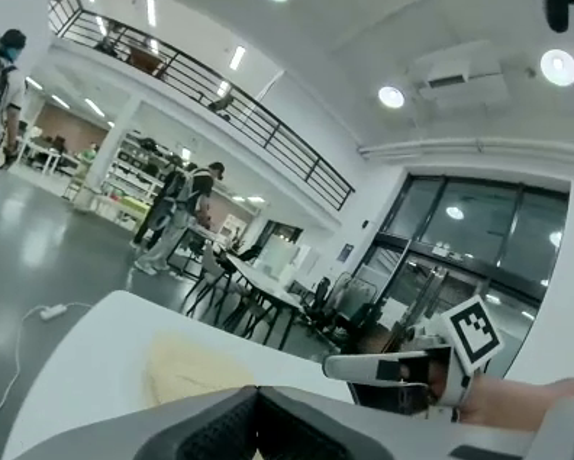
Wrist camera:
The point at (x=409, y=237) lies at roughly 183.1 in from the camera.
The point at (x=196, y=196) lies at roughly 116.3 in from the camera.
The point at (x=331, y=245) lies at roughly 226.5 in from the camera.
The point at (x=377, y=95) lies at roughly 197.5 in from the camera.
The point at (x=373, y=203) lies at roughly 213.8 in from the camera.
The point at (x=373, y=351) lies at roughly 143.7 in from the camera.
